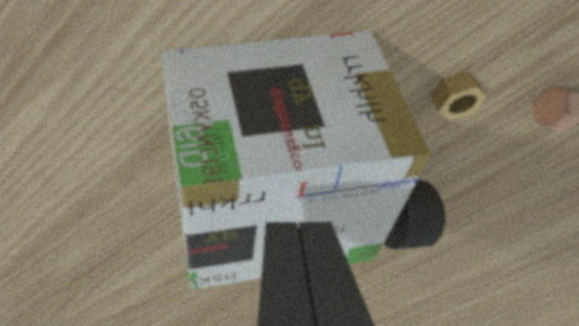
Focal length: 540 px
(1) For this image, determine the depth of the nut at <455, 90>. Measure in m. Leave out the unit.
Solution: 0.202
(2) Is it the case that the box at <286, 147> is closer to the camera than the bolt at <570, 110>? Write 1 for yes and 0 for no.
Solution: 1
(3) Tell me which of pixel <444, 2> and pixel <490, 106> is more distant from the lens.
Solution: pixel <490, 106>
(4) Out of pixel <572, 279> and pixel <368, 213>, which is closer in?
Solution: pixel <368, 213>
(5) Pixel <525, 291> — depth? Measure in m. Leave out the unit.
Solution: 0.462
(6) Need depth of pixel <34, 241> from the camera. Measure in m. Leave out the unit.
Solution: 0.231
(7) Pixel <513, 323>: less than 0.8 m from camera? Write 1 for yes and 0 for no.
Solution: 1
